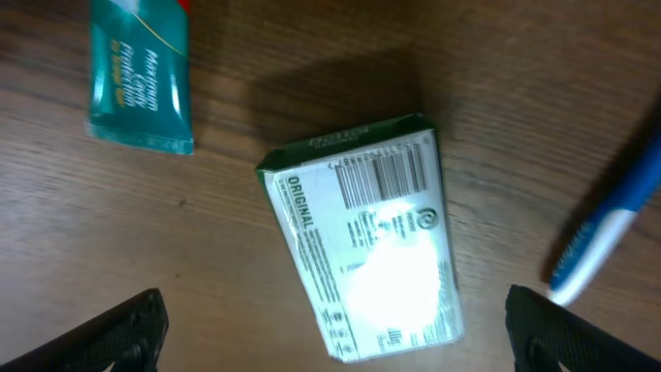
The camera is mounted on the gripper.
I need to center on the blue-and-white stick at [599, 238]. Shift left or right?
right
how far do the fingers have to go forward to get to the blue-and-white stick at [599, 238]
Measure in cm. Just the number.
3.4
